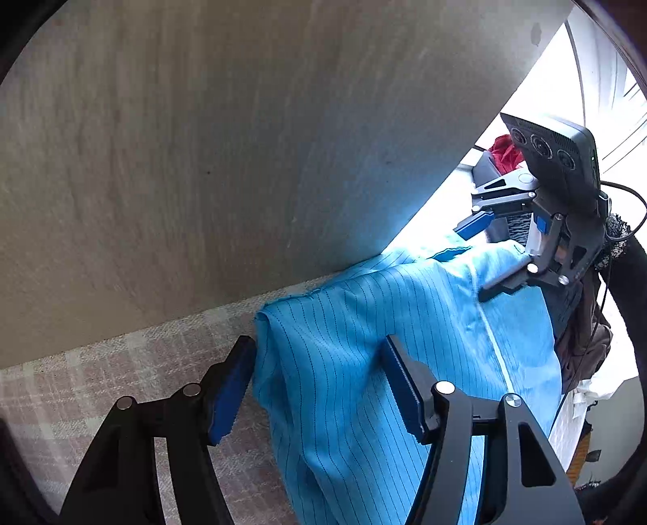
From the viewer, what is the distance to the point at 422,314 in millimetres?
129

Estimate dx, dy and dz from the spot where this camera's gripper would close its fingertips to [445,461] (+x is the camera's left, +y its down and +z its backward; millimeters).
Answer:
(-33, 14, 86)

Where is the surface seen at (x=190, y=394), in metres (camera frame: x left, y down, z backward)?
(0.046, 0.043, -0.072)

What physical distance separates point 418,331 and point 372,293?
3.5cm

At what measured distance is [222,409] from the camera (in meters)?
0.073

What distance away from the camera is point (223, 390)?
0.255ft

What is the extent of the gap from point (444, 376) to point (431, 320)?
0.035m

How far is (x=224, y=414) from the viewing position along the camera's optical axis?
0.241 feet

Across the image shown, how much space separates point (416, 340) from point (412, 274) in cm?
3.7

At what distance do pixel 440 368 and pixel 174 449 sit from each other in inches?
5.27

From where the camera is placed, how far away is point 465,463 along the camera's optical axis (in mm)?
42

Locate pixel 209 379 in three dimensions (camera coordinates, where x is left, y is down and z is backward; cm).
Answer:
(4.2, 4.0, -8.2)

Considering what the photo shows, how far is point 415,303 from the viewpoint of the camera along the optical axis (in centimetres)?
12.9

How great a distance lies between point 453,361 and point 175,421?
0.465 feet

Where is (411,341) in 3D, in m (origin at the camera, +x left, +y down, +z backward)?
(-0.049, 0.037, -0.125)

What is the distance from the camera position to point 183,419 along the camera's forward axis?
60 millimetres

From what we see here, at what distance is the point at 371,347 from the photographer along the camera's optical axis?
0.389ft

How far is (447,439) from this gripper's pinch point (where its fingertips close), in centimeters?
8.7

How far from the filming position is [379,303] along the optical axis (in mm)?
125
